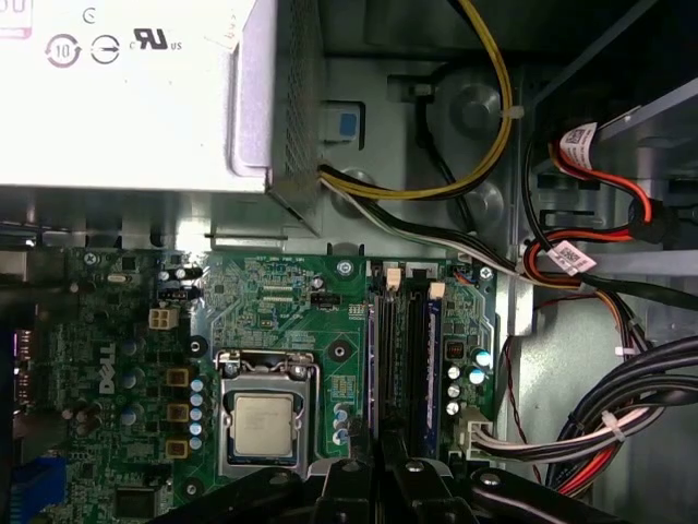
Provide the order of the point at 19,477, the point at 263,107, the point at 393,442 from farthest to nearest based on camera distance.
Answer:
1. the point at 19,477
2. the point at 393,442
3. the point at 263,107

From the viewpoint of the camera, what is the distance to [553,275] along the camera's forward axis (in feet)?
0.668

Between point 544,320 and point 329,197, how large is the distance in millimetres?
137

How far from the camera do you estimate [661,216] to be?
0.148m

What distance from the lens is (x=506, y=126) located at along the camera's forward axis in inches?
6.93

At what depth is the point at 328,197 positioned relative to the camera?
0.233 meters

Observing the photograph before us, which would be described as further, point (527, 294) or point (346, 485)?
point (527, 294)

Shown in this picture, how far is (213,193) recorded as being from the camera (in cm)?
8.6

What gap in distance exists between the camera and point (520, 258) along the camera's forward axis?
227 millimetres

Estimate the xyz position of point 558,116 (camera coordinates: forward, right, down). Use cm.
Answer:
(17.3, 8.5, -6.1)

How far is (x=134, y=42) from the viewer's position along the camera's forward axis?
0.082 m

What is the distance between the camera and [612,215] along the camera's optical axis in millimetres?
228

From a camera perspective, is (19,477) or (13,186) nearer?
(13,186)

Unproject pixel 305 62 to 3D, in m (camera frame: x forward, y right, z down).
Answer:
(0.137, -0.014, -0.065)

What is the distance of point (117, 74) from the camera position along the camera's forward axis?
8.2cm

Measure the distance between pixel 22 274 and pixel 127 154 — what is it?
159 millimetres

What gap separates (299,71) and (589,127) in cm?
11.4

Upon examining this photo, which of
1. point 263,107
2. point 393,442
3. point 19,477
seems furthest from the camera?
point 19,477

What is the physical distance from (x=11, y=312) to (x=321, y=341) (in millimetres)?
137

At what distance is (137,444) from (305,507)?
162 millimetres

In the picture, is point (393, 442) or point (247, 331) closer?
point (393, 442)

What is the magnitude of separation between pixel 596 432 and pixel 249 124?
0.175 meters

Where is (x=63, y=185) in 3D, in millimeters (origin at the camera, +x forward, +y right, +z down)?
(83, -55, -16)
